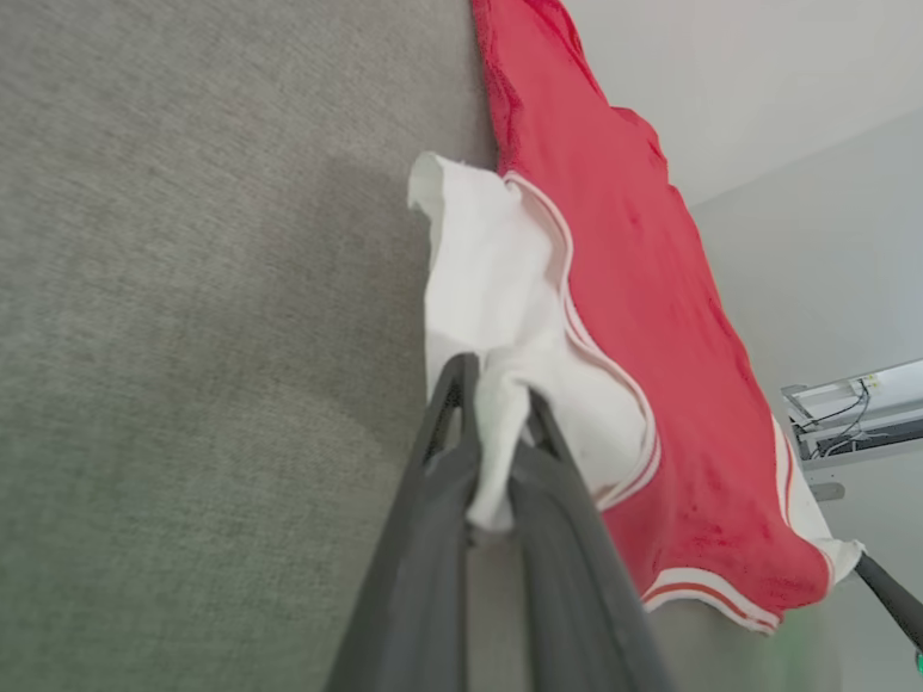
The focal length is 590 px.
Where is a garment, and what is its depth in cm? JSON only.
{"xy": [733, 550], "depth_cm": 30.4}
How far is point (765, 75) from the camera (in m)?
0.694
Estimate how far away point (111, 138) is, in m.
0.139
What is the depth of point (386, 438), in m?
0.173
